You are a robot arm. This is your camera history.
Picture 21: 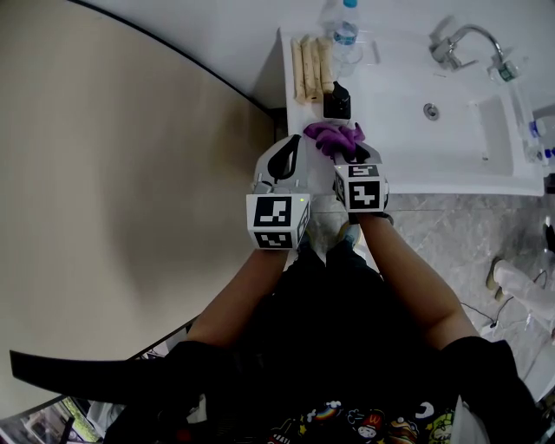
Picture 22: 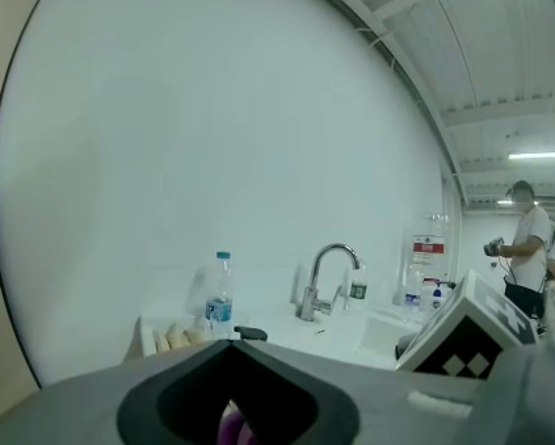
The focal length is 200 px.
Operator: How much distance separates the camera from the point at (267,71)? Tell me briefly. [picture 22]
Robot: 24.9 in, roughly.
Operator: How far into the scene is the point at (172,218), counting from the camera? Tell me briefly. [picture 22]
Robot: Depth: 16.8 in.
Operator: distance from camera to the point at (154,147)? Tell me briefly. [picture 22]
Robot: About 15.7 in from the camera.
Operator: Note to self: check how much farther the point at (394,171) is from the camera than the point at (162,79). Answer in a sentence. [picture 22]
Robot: The point at (394,171) is 34.6 in farther back.
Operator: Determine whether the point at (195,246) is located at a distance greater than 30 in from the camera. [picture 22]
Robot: No
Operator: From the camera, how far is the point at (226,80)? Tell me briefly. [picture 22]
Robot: Maybe 20.8 in.
